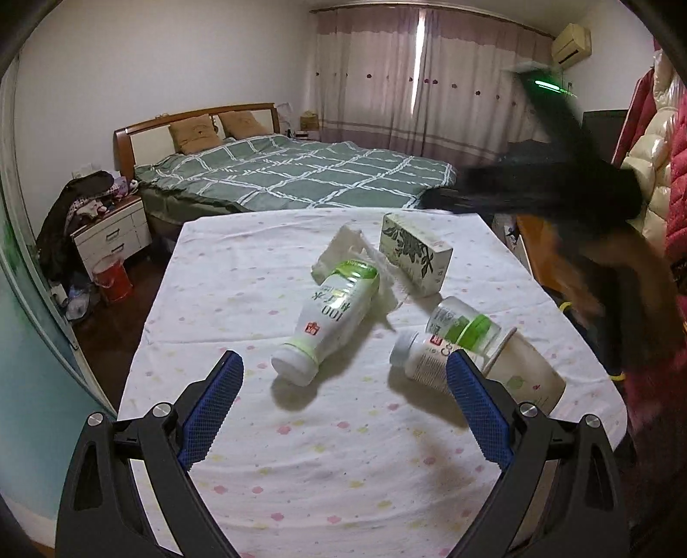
Straight-line distance, the table seen at <240, 266> to the white bottle seen at <330, 318>: 196 millimeters.
Straight-line distance, the paper cup seen at <528, 379> to the box seen at <415, 258>: 208 millimeters.
Straight-line distance, point <468, 138> to point <416, 337>: 3012 millimeters.
Straight-line distance, point <517, 344> to point <543, 378>: 44 millimeters.
Straight-line distance, point <150, 213> to point <351, 183>: 1372 millimeters.
The depth of the box seen at <415, 258> minus the depth of the white bottle seen at <330, 318> comes out to 104 millimeters.
